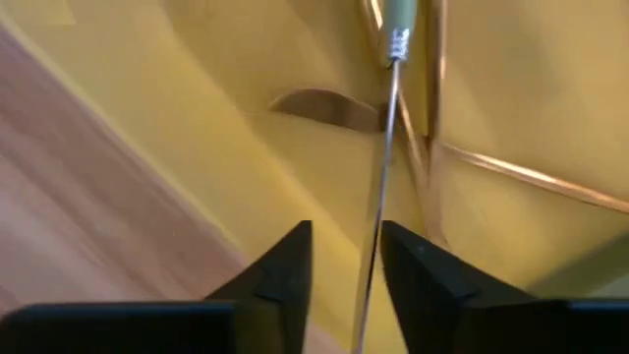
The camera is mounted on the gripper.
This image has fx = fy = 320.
Along the gripper's own axes, the thin metal shaft at 388,145 is offset from the fingertips by 2.3 centimetres to the right, 1.6 centimetres up and 5.3 centimetres forward.
The in-plane displacement between the gripper axis and the olive handle at 400,15 amounts to 2.2 centimetres to the right and 7.2 centimetres up.
Along the gripper's pointing direction, the olive handle at 400,15 lies ahead of the fingertips by 4.8 centimetres.
